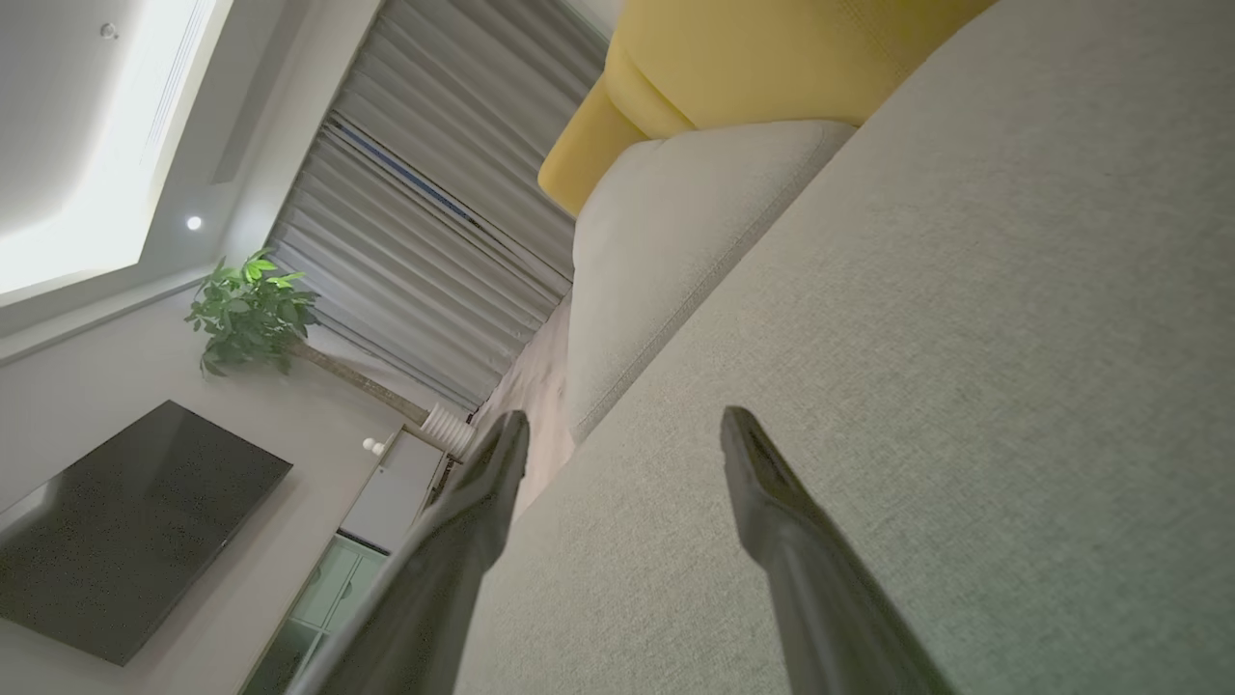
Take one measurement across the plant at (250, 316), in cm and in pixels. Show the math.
True size ≈ 79.0 cm
Edges: (219, 376), (276, 268)
Apparent size = √((276 − 219)² + (376 − 268)²) = 122 px
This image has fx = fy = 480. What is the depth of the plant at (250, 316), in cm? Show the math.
Depth = focal length × true size ÷ apparent size = 480 × 79.0 ÷ 122 = 310.8 cm
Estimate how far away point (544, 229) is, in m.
3.63
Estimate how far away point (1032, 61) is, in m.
0.25
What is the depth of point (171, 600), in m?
1.89
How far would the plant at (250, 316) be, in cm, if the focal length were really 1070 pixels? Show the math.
Depth = focal length × true size ÷ apparent size = 1070 × 79.0 ÷ 122 = 692.9 cm
